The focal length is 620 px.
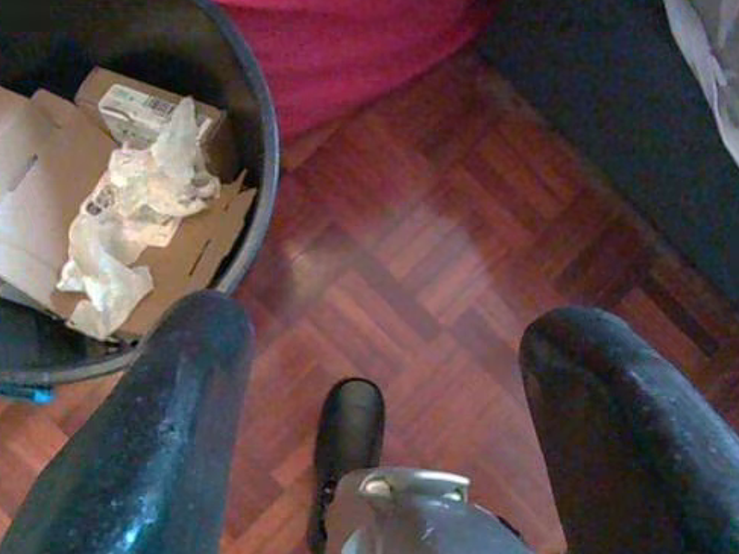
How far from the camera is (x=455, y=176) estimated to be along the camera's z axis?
715mm

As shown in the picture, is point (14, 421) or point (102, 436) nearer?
point (102, 436)

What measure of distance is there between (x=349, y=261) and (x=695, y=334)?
411 mm

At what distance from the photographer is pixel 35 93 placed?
21.04 inches

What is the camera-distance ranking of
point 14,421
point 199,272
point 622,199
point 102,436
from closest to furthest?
point 102,436
point 199,272
point 14,421
point 622,199

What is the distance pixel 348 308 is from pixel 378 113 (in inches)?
8.98

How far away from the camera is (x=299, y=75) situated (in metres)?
0.581

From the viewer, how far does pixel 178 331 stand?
0.081 meters

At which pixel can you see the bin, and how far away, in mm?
(245, 73), 426 mm

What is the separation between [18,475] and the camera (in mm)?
637

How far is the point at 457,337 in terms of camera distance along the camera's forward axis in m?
0.691

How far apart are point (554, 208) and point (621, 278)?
0.112m

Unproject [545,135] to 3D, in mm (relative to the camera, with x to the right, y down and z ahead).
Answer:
(205, -165, 733)

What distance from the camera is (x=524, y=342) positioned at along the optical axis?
105 mm

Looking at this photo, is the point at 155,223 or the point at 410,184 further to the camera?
the point at 410,184

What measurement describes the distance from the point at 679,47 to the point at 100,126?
50.1 centimetres

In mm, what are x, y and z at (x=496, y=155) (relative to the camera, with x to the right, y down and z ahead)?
(147, -140, 724)

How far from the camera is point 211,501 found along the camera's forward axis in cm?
7.4
